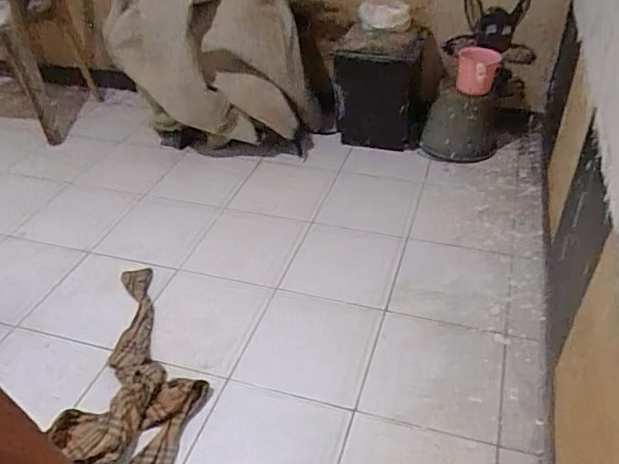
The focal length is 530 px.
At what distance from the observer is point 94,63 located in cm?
216.6

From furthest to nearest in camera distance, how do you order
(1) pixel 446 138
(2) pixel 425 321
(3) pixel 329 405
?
(1) pixel 446 138 > (2) pixel 425 321 > (3) pixel 329 405

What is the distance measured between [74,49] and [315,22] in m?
1.020

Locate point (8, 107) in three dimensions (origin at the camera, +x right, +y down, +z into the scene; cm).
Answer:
(-117.7, -48.7, 213.1)

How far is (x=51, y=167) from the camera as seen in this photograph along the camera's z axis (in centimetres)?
211.5

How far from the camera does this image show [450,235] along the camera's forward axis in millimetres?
1593

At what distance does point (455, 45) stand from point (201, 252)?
124.6 cm

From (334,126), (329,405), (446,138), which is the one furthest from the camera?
(446,138)

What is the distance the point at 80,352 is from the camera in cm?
132.7

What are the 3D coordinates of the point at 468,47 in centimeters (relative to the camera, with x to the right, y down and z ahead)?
(60.7, -70.3, 198.7)

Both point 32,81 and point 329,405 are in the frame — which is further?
point 32,81

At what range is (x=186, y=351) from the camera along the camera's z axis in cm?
128.3

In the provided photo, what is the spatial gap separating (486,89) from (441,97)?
16.6cm

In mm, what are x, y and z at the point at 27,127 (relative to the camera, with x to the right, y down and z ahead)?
(-1073, -400, 2075)

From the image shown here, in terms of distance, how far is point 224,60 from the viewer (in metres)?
1.657

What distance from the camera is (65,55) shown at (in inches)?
87.70

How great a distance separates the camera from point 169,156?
200.5 cm

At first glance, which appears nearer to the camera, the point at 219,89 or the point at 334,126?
the point at 219,89

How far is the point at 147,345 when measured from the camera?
4.222 feet

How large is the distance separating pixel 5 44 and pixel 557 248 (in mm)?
1931

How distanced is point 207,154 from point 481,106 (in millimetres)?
1057

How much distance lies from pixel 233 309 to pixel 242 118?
721 millimetres

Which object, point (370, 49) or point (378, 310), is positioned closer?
point (378, 310)
